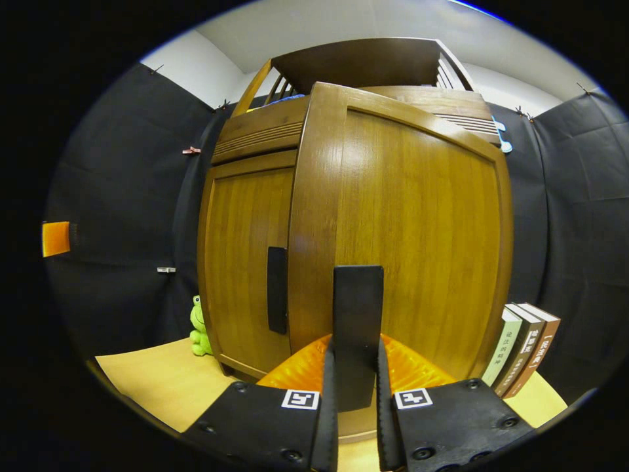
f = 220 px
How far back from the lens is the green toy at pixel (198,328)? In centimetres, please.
It's about 50.3 centimetres away.
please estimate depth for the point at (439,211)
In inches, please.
Roughly 6.4 inches from the viewpoint.
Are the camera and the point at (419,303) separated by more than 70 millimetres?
Yes
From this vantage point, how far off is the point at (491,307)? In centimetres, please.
Approximately 18.2 centimetres.
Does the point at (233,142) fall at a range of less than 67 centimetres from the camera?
Yes
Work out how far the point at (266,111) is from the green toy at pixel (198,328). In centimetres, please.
About 65.7 centimetres apart.
